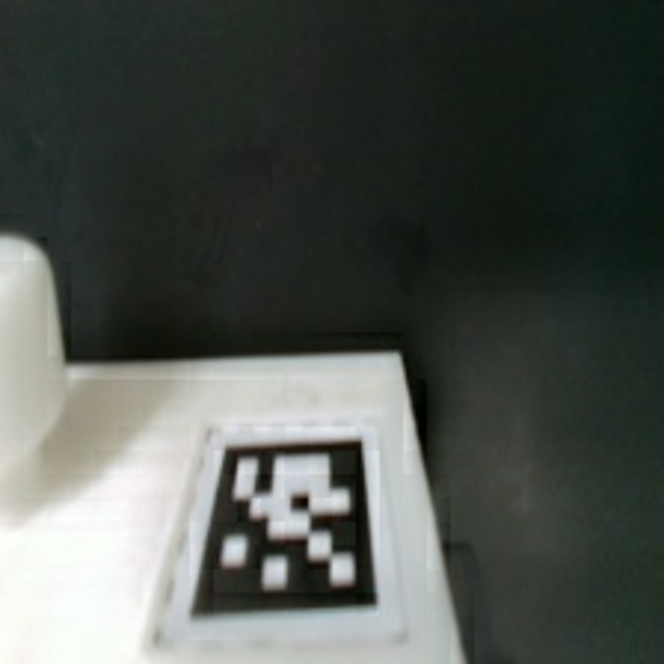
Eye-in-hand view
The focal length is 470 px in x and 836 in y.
Q: Taking depth into account, what's the distance between the spot at (629, 632) and the spot at (226, 170)? Give it in m. Use a full sentence.
A: The distance of the spot at (629, 632) from the spot at (226, 170) is about 0.100 m.
Q: Taking depth into account, what's the distance between the spot at (164, 241) and the spot at (238, 40)? Give it in m. Use a full sentence.
A: The distance of the spot at (164, 241) from the spot at (238, 40) is about 0.024 m.
Q: Taking depth into account, what's the distance between the spot at (114, 274) and the spot at (481, 271)? Give it in m. Use a full sentence.
A: The distance of the spot at (114, 274) from the spot at (481, 271) is about 0.065 m.
Q: please estimate depth for the spot at (226, 170)
Give it in m. Use a full sentence.
A: The z-distance from the camera to the spot at (226, 170) is 0.079 m.
Q: Of the spot at (238, 40) and the spot at (629, 632), is the latter farther from the camera?
A: yep
